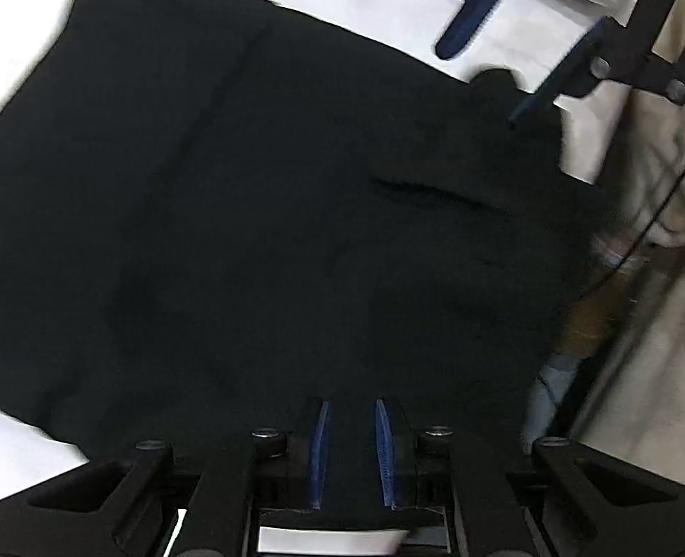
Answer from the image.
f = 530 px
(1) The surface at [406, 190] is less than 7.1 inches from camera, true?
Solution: No
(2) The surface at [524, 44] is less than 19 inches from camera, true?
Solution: Yes
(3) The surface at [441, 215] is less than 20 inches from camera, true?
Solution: Yes
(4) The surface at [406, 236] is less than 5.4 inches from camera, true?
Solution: No
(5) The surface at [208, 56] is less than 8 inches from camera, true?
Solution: No
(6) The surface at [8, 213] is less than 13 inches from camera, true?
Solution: Yes
